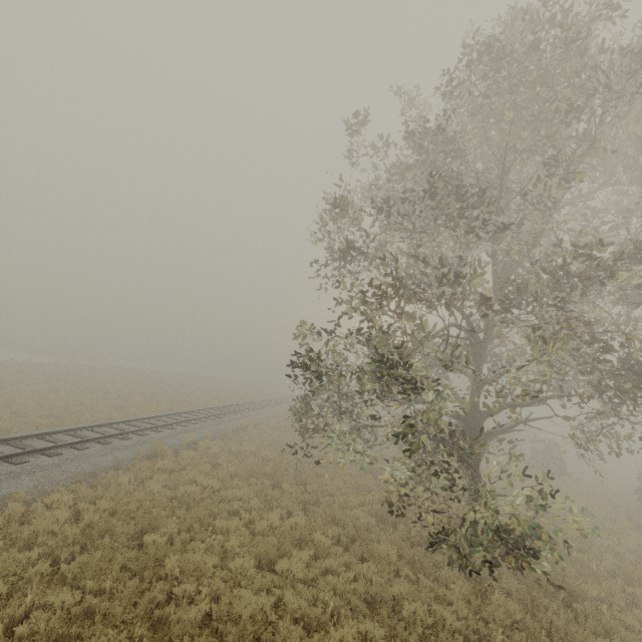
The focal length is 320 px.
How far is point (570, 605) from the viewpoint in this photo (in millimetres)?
8844

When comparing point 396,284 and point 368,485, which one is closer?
point 396,284

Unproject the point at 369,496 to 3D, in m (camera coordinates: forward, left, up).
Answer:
(13.30, -2.02, -7.25)

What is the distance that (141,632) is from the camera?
5.42 meters

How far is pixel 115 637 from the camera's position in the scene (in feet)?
17.5

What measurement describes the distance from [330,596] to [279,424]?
59.0ft

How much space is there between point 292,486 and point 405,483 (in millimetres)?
5774

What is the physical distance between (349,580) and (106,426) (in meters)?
13.3

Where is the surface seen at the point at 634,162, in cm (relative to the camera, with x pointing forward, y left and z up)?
(1007, -983, 499)

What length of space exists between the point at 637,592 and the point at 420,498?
8.27 meters

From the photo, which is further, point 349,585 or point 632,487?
point 632,487

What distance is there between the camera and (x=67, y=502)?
8773 mm

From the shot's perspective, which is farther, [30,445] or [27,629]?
[30,445]

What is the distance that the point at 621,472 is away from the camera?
1244 inches

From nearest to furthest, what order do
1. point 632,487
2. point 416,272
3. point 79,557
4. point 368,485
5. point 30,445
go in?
point 79,557 < point 416,272 < point 30,445 < point 368,485 < point 632,487

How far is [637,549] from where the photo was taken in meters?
13.3

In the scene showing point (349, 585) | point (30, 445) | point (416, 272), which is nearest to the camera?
point (349, 585)

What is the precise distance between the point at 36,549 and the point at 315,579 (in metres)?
6.06

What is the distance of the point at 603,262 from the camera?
664cm

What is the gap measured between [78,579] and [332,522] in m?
7.13

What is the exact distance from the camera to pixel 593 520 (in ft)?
50.4
